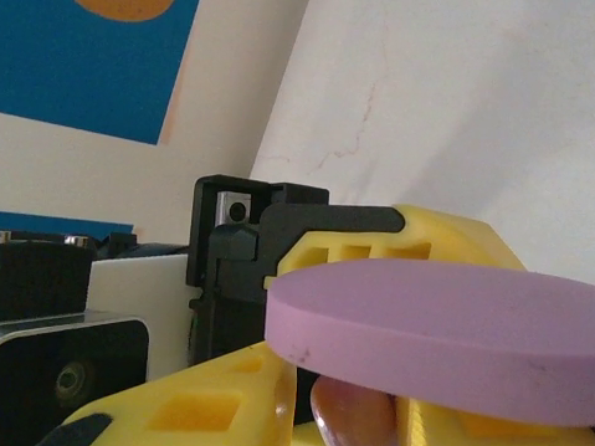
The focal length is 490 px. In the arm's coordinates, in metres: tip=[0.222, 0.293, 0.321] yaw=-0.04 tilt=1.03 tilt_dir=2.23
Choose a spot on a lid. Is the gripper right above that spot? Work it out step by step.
Lid: at (466, 338)
Spot straight below the gripper: (346, 363)
Offset right in the image ≈ 0.040 m
Offset up in the image ≈ 0.007 m
Image right, in the arm's axes = (cos(yaw), sin(yaw)) = (cos(-0.04), sin(-0.04)) = (0.999, -0.040)
Image up, in the arm's axes = (-sin(yaw), cos(yaw)) = (0.040, 0.999)
Move = offset right × image right + offset up × image up = 0.040 × (0.999, -0.040) + 0.007 × (0.040, 0.999) = (0.040, 0.005) m
New position = tip + move = (0.222, 0.293) + (0.040, 0.005) = (0.262, 0.298) m
Distance to move = √(0.040² + 0.005²) = 0.040 m
Lined up (within 0.02 m)? 0.040 ≥ 0.02, so no
